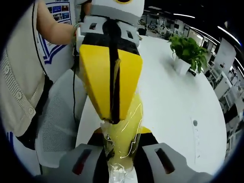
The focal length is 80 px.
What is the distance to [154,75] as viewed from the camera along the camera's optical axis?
520mm

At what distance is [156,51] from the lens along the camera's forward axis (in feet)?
2.644

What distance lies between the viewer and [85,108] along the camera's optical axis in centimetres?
35.5

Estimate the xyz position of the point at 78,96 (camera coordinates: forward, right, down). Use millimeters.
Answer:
(362, -222, 32)

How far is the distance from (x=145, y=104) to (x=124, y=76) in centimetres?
35.1

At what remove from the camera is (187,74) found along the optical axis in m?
0.560

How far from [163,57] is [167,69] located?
0.751 ft

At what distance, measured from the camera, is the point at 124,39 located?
0.073 metres

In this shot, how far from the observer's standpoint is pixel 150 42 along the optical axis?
106.0 centimetres

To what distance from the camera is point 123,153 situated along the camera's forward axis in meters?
0.061

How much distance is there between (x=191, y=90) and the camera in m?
0.433

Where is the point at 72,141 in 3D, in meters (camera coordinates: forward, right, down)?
(0.256, -0.225, 0.232)

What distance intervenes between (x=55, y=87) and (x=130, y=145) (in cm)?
33.6

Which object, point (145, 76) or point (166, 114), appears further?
point (145, 76)

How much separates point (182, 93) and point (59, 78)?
67.9cm

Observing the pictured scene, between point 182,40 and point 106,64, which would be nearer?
point 106,64

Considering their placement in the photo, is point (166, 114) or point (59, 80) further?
point (166, 114)
